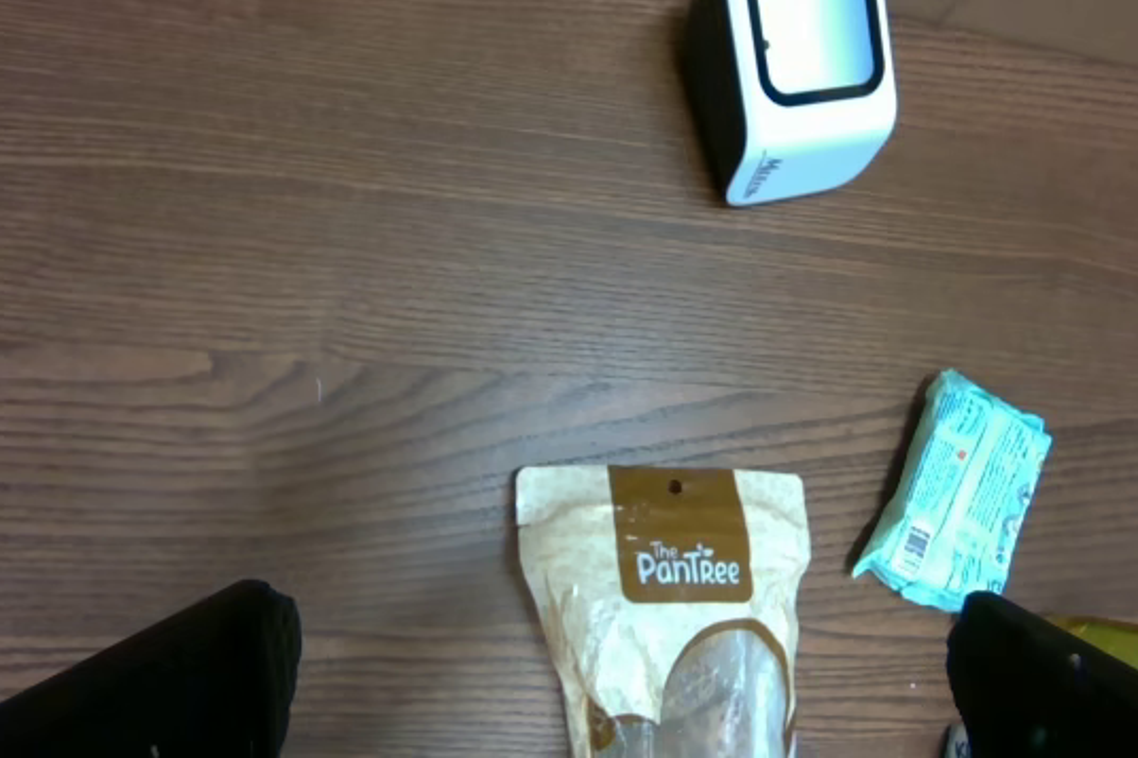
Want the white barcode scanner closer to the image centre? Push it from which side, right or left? Right
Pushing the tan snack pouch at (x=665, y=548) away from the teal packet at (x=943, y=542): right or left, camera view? Left
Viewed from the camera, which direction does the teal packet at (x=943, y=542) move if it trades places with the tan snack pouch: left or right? Left
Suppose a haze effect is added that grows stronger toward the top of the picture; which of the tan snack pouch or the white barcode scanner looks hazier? The white barcode scanner
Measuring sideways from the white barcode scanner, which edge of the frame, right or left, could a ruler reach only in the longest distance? Left
